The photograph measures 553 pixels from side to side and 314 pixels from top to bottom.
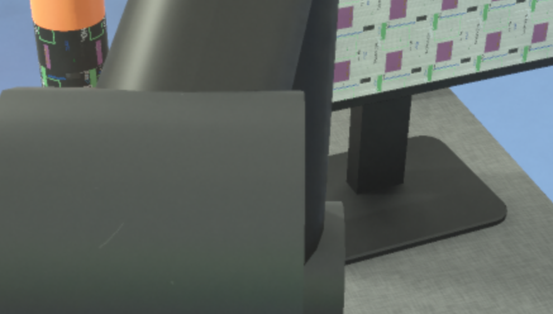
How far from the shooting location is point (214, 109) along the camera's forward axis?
0.32m

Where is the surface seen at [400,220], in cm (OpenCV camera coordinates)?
(12.5, 6.4, 102.7)

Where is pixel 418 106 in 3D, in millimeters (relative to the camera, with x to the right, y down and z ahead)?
(171, -60, 1232)

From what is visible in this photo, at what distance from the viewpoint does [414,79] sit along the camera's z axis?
3.276 ft

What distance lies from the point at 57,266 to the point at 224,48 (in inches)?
3.69

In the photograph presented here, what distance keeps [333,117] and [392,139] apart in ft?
0.58

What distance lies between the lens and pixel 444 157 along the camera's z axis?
1.12 metres

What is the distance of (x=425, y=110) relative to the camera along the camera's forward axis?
1.23 m

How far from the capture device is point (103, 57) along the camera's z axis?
110.2 centimetres

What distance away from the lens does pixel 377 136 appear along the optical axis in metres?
1.03

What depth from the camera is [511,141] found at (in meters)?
2.90

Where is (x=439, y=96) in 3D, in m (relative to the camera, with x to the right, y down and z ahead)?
(0.200, -0.074, 1.253)

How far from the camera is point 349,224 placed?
102.1cm

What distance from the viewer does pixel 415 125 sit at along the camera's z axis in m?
1.20
